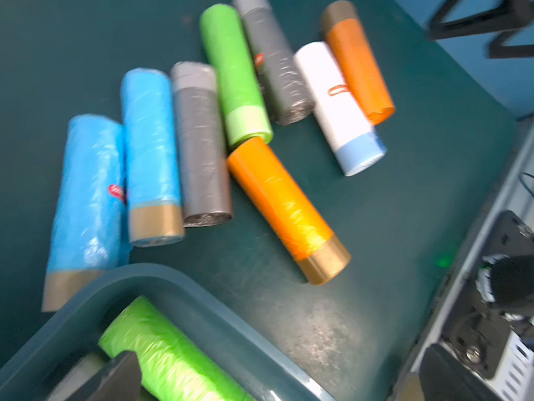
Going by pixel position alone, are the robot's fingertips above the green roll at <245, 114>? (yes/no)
No.

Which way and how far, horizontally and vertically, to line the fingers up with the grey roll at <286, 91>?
Right: 1.0 centimetres, up: 4.0 centimetres.

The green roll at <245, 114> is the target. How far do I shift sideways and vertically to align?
Left: 3.2 centimetres, up: 2.5 centimetres.

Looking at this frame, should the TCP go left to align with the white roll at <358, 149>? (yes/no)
No.

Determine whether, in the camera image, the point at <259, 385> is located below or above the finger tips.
Below.

